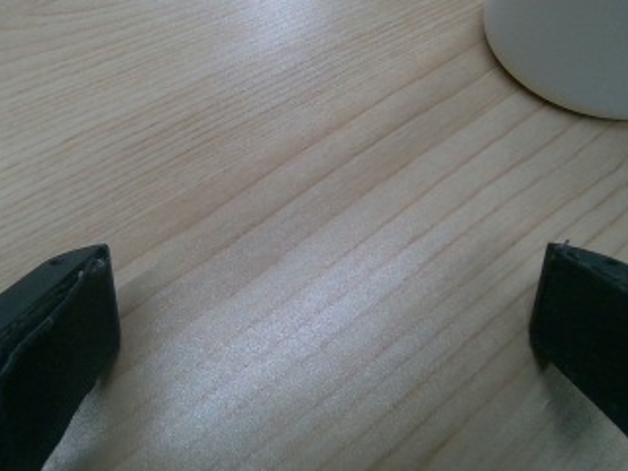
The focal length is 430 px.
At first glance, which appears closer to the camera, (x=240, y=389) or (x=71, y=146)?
(x=240, y=389)

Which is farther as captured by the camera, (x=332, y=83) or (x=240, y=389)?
(x=332, y=83)

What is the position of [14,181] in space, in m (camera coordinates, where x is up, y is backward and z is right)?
(0.015, -0.113, -0.085)

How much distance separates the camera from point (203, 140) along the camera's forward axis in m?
0.126

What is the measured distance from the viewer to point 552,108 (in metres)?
0.144

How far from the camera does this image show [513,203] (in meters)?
0.126

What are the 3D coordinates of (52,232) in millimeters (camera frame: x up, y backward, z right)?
(1, -109, -70)

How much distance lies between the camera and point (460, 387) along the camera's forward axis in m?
0.102

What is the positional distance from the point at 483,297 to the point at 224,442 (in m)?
0.072

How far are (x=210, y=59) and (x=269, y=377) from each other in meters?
0.104

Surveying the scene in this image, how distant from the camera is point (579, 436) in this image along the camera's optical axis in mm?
100

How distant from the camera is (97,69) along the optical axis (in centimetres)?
13.4

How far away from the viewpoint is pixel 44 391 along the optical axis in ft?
0.204

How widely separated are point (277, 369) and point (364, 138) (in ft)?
0.240

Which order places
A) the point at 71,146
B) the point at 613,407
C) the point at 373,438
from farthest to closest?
the point at 71,146, the point at 373,438, the point at 613,407

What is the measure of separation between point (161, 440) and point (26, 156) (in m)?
0.089

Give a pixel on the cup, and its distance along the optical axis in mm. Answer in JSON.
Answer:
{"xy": [595, 53], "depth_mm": 136}

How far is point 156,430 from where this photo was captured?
0.300ft
